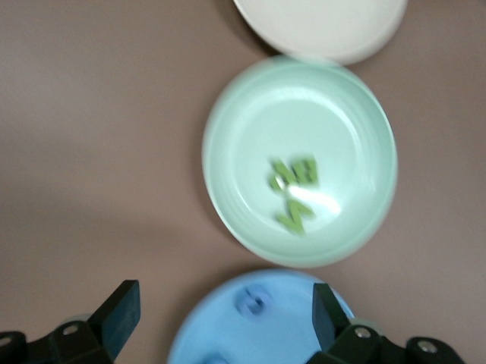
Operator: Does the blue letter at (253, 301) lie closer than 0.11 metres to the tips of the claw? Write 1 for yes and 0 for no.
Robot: 0
